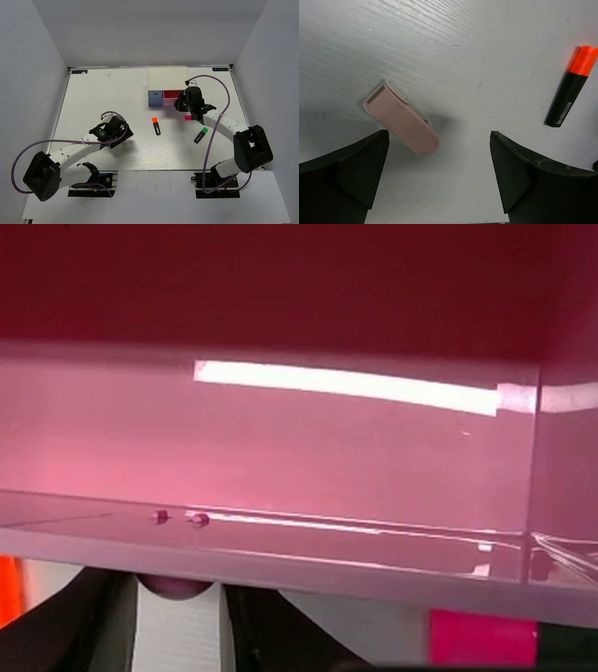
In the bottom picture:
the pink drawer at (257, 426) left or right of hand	Right
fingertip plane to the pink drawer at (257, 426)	3.0cm
